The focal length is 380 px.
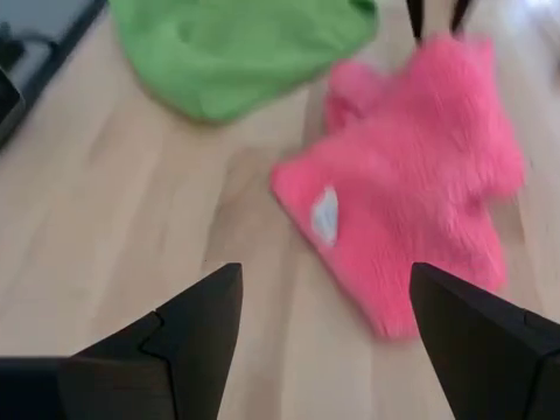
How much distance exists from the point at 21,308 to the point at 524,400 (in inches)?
8.51

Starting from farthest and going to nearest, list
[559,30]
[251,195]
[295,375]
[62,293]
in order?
1. [559,30]
2. [251,195]
3. [62,293]
4. [295,375]

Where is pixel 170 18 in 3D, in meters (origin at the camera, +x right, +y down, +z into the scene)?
(-0.091, -0.161, 0.322)

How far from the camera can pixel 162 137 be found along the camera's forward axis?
26.2 cm

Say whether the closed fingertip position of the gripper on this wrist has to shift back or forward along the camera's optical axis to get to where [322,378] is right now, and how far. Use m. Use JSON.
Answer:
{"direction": "forward", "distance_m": 0.066}

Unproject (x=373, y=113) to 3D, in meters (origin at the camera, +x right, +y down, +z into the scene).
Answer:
(0.058, -0.059, 0.229)

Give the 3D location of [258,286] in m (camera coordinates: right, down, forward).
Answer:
(-0.011, 0.040, 0.201)

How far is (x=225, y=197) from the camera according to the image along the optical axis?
0.23 metres

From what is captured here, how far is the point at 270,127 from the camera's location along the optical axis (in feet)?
0.88

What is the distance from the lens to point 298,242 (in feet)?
0.71

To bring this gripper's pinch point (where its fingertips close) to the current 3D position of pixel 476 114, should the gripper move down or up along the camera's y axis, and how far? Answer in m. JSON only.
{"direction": "up", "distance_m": 0.068}

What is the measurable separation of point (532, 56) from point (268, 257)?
0.996ft

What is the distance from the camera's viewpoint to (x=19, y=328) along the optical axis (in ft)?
0.61

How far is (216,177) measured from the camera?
9.54 inches

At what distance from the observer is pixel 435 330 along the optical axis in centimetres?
9.0

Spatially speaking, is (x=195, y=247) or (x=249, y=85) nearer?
(x=195, y=247)

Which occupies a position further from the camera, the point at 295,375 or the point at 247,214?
the point at 247,214

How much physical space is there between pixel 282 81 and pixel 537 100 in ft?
0.66

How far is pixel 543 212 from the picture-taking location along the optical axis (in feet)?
0.75

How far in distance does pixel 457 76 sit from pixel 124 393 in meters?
0.21

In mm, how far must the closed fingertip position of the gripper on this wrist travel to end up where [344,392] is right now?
91

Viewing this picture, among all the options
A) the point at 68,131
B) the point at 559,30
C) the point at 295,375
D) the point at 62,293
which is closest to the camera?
the point at 295,375

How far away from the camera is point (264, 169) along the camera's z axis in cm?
24.6

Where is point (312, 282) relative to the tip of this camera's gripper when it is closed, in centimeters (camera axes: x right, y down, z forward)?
(0.2, 2.0, 9.3)

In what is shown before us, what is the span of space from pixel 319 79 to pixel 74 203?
0.20 metres

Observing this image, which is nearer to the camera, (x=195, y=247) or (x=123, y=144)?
(x=195, y=247)

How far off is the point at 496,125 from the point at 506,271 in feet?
0.26
